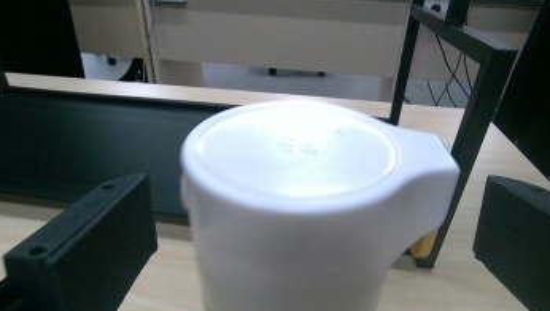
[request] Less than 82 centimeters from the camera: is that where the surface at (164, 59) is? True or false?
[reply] False.
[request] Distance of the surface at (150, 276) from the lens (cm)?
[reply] Somewhere near 23.7 centimeters.
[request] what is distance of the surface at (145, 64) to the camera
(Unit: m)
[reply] Estimated at 1.696 meters.
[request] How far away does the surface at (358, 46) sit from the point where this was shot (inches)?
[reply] Close to 60.2 inches.
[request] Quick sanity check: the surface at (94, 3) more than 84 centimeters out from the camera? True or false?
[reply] True.
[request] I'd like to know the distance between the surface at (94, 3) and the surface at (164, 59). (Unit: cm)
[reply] About 37.9 centimeters apart.
